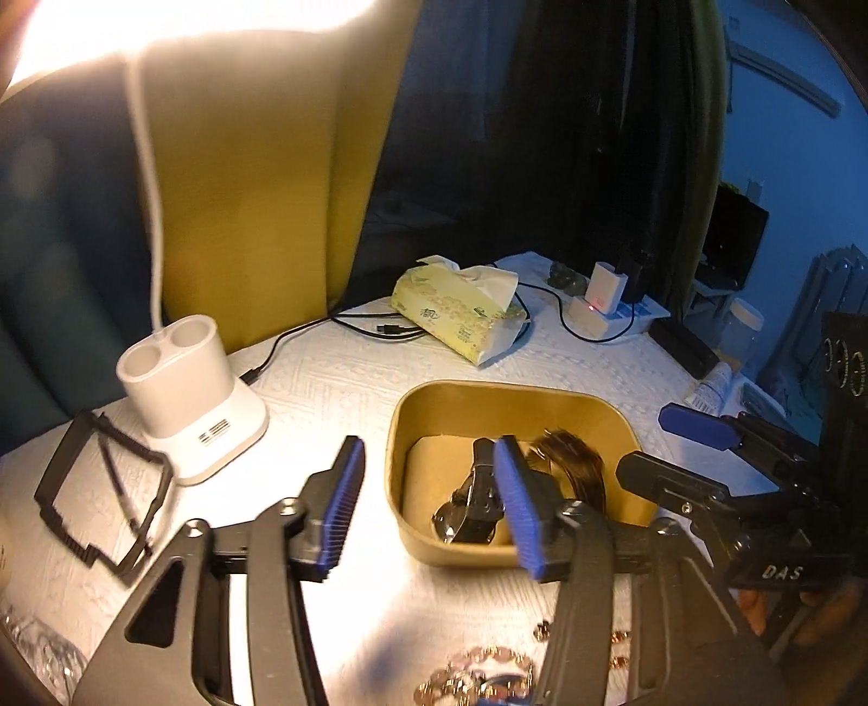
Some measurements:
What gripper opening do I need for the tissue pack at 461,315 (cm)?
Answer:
Around 8.7 cm
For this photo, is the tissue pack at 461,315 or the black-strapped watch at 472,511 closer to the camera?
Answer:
The black-strapped watch
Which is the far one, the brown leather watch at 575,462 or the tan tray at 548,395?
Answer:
The tan tray
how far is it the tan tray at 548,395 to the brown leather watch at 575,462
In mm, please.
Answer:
Around 65 mm
